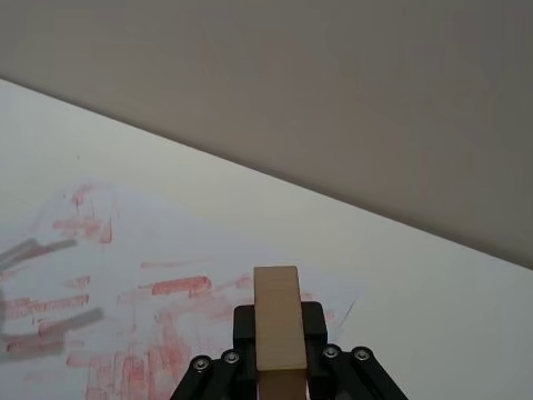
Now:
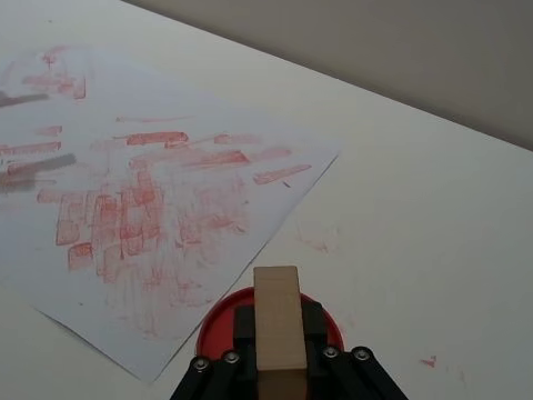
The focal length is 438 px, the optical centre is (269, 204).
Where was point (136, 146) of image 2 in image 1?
[161, 296]
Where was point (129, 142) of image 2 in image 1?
[154, 292]
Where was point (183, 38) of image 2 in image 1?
[203, 168]
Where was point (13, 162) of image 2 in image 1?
[44, 321]
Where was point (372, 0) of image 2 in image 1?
[381, 135]
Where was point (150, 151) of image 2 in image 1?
[175, 301]
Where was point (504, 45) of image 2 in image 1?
[513, 176]
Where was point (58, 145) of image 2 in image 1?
[86, 298]
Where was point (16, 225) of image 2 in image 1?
[46, 396]
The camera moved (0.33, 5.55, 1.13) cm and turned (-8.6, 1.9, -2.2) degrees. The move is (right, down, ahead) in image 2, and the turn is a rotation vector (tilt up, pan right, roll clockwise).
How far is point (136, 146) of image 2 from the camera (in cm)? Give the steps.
Match in image 1: (161, 296)
Lens distortion: small
Without the rotation = (161, 296) rotated by (8.6, -1.9, 2.2) degrees = (145, 225)
Parallax in y = 225 - 146 = 79 px
Pixels from centre = 225 - 204 = 21 px
Depth = (focal length · move down - pixels from centre · move ahead) / parallax = (438 · 5.55 - 21 · 1.13) / 79 = (2430.9 - 23.73) / 79 = 2407.17 / 79 = 30.5 cm
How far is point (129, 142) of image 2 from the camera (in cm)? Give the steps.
Match in image 1: (154, 292)
Lens distortion: small
Without the rotation = (154, 292) rotated by (8.6, -1.9, 2.2) degrees = (138, 221)
Parallax in y = 221 - 142 = 79 px
Pixels from centre = 221 - 204 = 17 px
Depth = (focal length · move down - pixels from centre · move ahead) / parallax = (438 · 5.55 - 17 · 1.13) / 79 = (2430.9 - 19.21) / 79 = 2411.69 / 79 = 30.5 cm
